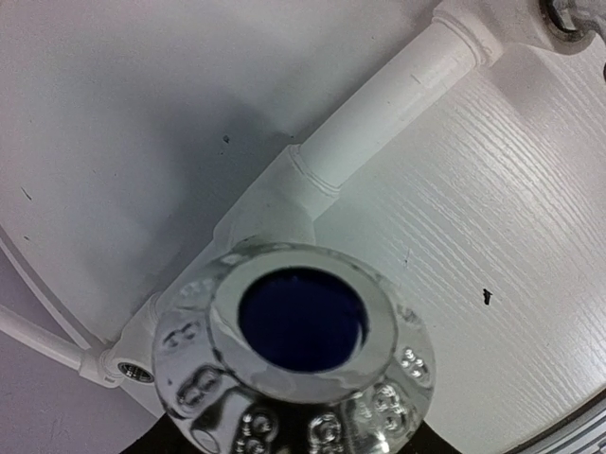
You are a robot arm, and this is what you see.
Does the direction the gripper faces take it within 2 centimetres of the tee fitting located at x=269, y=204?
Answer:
No.
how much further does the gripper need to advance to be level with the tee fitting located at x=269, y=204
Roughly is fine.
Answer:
Roughly 3 inches.
